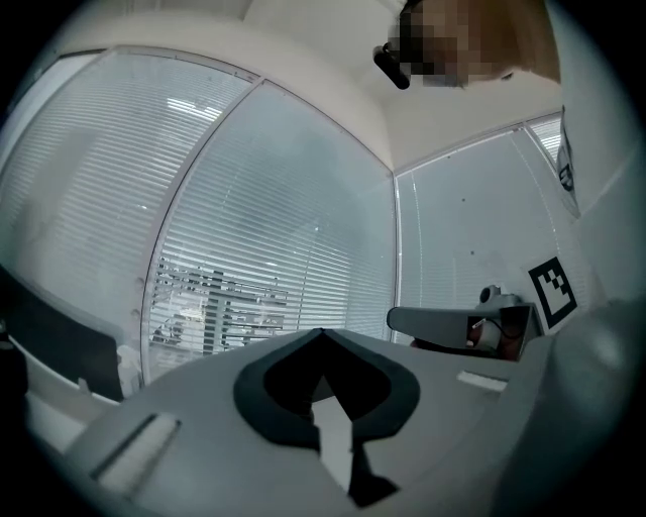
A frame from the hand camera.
Looking at this photo, what's the depth of the spot at (223, 336), in meters? Just the number. -> 0.399
Please tell me the depth of the spot at (400, 201) as seen from the camera. Answer in meters. Just the number. -> 1.126
Are the camera and the spot at (312, 139) separated by more than 1.6 m? (Y/N) -> N
For this image, determine the depth of the spot at (308, 182). Answer in meters. Just the number. -> 0.647
i need the depth for the spot at (348, 203)
Answer in meters. Just the number. -> 0.787
Work out how far the spot at (439, 283) is from the camera's viewpoint. Answer in meters. Just the number. -> 0.781
how about the spot at (422, 276), is it farther than 0.37 m from the camera
(Y/N) -> Y
